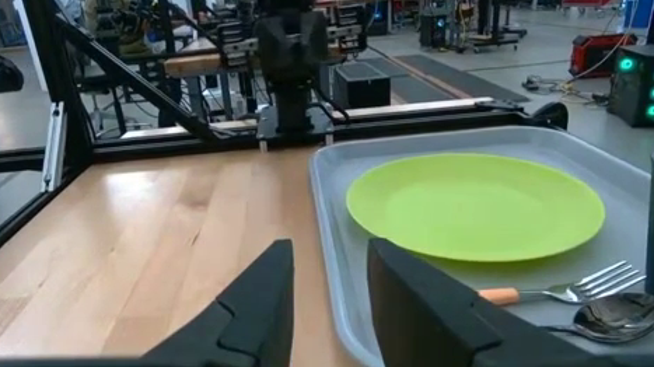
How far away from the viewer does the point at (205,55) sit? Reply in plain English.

The point at (205,55) appears at a camera distance of 204.3 cm.

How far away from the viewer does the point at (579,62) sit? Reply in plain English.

The point at (579,62) appears at a camera distance of 421.9 cm.

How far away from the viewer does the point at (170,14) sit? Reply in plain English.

The point at (170,14) appears at a camera distance of 213.8 cm.

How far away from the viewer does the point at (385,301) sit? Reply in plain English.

The point at (385,301) appears at a camera distance of 9.2 cm.

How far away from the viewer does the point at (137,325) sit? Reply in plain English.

The point at (137,325) appears at a camera distance of 34.0 cm.

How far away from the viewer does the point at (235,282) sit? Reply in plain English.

The point at (235,282) appears at a camera distance of 7.9 cm.

